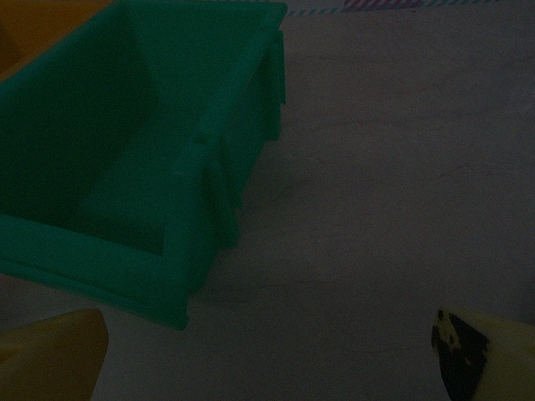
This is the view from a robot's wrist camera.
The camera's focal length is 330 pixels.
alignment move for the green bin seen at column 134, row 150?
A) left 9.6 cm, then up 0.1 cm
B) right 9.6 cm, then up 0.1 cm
A) left 9.6 cm, then up 0.1 cm

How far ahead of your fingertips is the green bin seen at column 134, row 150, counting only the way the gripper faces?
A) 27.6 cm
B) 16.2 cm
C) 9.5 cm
B) 16.2 cm

